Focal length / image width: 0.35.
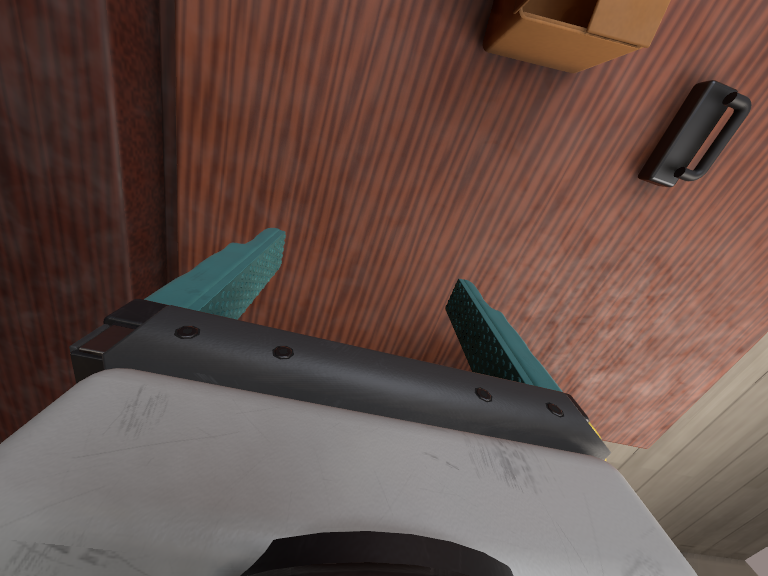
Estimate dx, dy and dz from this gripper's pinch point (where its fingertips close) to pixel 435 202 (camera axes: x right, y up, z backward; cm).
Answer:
(9.7, 13.7, -31.4)

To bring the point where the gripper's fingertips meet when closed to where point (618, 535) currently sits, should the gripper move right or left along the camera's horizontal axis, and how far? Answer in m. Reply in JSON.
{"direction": "right", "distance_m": 0.049}

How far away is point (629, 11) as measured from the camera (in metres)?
0.298

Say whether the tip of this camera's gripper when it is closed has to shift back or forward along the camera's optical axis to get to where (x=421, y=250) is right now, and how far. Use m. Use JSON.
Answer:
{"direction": "forward", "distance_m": 0.351}

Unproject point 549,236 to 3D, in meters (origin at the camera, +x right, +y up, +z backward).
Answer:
(0.303, 0.094, -0.531)

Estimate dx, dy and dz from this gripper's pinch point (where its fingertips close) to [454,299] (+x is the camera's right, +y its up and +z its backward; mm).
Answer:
(54, -17, 0)

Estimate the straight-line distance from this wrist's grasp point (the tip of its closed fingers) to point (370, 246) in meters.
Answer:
0.351

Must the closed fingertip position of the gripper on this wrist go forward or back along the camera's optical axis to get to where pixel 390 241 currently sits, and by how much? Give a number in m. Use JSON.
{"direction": "forward", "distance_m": 0.342}

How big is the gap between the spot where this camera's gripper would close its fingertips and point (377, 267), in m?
0.364

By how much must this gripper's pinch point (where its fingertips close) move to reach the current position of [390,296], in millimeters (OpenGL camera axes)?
(21, -27, -391)

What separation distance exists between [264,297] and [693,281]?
855mm

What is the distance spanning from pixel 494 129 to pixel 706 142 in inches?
13.79

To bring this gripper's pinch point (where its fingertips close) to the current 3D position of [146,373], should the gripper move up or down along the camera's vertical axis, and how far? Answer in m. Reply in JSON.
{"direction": "down", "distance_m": 0.025}

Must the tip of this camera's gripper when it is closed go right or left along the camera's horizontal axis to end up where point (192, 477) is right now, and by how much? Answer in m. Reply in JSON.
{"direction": "left", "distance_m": 0.018}

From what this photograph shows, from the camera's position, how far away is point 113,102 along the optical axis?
37.0 cm

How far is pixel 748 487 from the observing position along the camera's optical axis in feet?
7.469

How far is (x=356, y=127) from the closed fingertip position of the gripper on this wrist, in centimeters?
35.5

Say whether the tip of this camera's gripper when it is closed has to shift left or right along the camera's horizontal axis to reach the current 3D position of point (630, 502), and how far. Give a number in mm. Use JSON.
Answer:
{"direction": "right", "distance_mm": 56}

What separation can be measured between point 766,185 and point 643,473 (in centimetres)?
260.8

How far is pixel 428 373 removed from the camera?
2.94 inches
